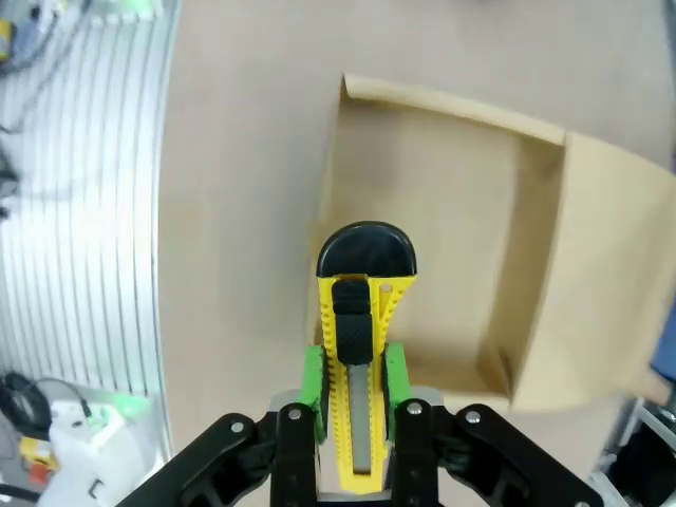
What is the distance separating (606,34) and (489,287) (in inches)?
13.35

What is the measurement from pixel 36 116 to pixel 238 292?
47.1cm

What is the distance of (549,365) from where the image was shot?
0.955 feet

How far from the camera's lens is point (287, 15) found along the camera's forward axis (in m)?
0.31

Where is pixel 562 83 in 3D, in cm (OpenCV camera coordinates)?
(23.6, -18.8, 32.3)

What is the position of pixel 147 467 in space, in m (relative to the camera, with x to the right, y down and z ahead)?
(-0.321, 0.345, 0.520)

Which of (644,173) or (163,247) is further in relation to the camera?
(163,247)

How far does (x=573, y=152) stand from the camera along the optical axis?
0.25 meters

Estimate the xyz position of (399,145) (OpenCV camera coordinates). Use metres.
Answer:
(0.056, -0.107, 0.335)

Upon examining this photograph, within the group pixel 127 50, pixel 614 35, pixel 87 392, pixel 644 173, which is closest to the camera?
pixel 644 173

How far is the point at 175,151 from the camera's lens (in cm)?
33.1

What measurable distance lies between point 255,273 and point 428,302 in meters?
0.17

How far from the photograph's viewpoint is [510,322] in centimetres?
33.0

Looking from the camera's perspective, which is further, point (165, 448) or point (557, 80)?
point (165, 448)

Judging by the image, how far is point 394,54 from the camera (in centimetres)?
31.8

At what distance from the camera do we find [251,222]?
34.6 cm

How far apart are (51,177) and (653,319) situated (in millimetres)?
814

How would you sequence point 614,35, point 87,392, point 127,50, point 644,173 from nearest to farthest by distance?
1. point 644,173
2. point 614,35
3. point 127,50
4. point 87,392

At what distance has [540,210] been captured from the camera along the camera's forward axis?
29.7cm

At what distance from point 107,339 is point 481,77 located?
612mm

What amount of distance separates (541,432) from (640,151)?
1.206 feet

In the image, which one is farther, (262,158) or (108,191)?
(108,191)

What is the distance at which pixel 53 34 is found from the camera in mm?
402
